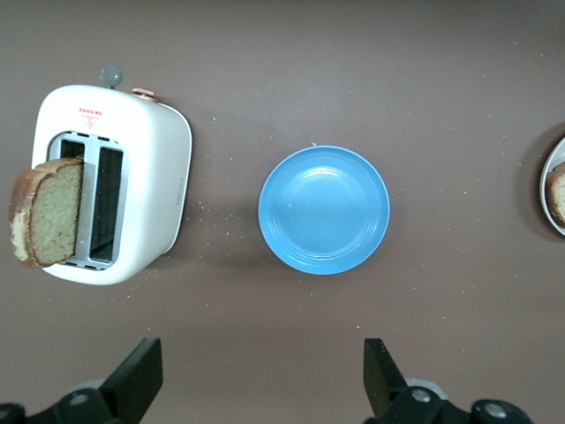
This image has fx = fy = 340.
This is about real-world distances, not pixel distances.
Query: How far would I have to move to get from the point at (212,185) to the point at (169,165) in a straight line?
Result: 11.4 centimetres
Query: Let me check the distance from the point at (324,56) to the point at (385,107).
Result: 11.7 centimetres
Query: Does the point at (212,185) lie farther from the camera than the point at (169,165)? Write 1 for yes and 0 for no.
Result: 1
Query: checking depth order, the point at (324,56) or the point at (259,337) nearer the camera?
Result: The point at (324,56)
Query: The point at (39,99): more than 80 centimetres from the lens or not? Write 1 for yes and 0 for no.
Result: 0
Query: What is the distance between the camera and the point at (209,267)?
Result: 55.6 centimetres
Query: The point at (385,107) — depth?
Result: 51.3 centimetres
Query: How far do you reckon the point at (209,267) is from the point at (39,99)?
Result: 35.7 centimetres
